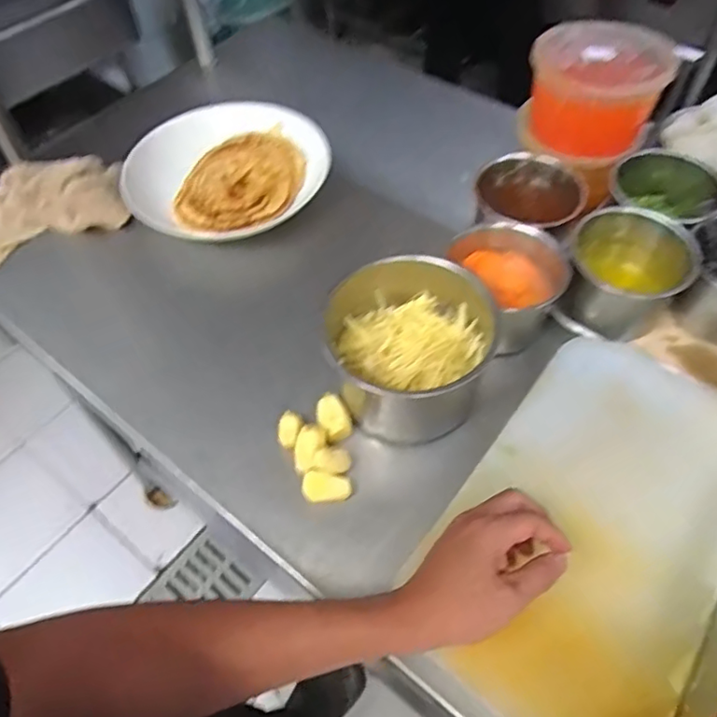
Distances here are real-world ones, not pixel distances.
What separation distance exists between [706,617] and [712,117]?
0.568m

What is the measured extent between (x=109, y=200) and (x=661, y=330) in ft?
2.155

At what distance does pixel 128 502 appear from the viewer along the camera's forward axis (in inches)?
56.10

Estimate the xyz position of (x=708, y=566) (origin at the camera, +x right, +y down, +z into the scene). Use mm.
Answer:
(270, 161, 451)

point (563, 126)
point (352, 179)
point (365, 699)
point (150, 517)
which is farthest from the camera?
point (150, 517)

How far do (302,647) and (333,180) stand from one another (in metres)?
0.531

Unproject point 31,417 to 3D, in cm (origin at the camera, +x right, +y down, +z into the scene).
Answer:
(-87.0, 15.8, 155.0)

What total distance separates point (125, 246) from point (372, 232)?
12.70 inches

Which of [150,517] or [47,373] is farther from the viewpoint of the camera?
[47,373]

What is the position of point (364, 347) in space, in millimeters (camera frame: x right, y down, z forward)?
(6, -10, 556)

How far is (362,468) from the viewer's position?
547 mm

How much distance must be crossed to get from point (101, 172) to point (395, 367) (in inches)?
18.49

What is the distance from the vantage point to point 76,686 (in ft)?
1.042

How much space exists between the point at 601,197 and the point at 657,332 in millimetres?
170

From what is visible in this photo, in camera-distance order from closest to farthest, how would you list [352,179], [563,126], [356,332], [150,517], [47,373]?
1. [356,332]
2. [563,126]
3. [352,179]
4. [150,517]
5. [47,373]

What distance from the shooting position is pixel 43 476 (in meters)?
1.480

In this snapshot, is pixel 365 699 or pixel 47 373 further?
pixel 47 373

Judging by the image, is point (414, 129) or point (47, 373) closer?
point (414, 129)

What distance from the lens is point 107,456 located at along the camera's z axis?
1.467m

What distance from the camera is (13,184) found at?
73.8 cm

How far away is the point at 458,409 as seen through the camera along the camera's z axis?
0.558 meters

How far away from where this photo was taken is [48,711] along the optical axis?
0.307 m

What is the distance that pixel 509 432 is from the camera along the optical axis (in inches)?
20.90
